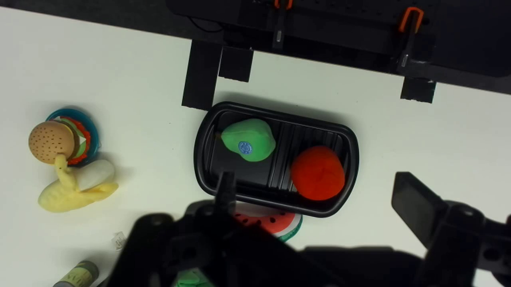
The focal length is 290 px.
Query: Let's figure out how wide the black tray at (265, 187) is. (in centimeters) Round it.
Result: roughly 15 centimeters
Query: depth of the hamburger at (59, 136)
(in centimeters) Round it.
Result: roughly 44 centimeters
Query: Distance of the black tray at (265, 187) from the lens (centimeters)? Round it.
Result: roughly 49 centimeters
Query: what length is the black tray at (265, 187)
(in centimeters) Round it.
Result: roughly 26 centimeters
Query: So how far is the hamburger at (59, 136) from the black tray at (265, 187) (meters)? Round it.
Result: roughly 0.32 meters
